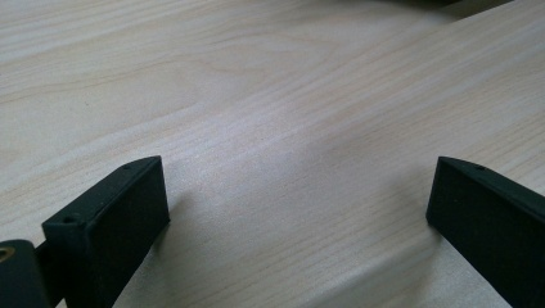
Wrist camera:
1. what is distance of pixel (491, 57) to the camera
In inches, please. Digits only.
7.0
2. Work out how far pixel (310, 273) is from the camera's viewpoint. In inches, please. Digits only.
4.7
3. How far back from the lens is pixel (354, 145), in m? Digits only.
0.145
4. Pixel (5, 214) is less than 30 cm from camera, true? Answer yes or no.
yes
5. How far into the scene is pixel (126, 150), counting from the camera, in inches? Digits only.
5.7
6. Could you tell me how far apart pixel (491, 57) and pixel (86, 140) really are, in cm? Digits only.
24.7
